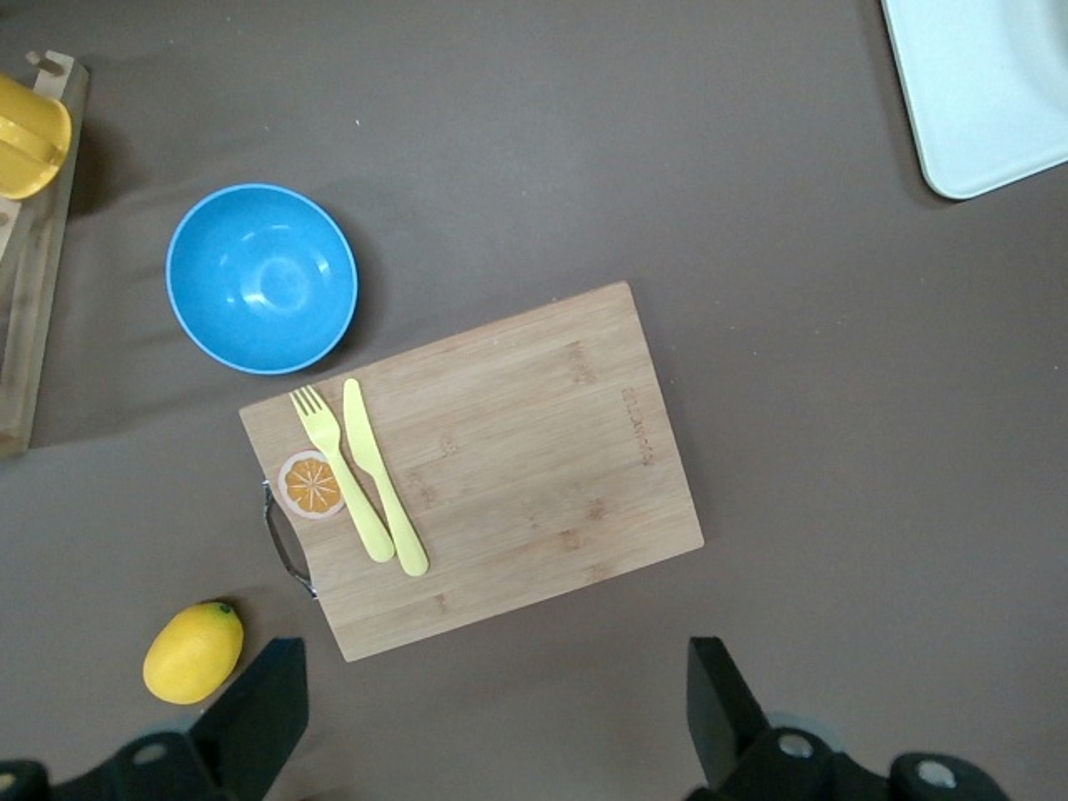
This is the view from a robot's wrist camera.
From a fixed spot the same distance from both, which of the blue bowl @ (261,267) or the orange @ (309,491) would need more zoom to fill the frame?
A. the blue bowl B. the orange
B.
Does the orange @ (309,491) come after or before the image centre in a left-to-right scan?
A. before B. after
A.
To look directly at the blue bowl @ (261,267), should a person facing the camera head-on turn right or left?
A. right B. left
A.
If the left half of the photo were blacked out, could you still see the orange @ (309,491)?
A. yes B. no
B.
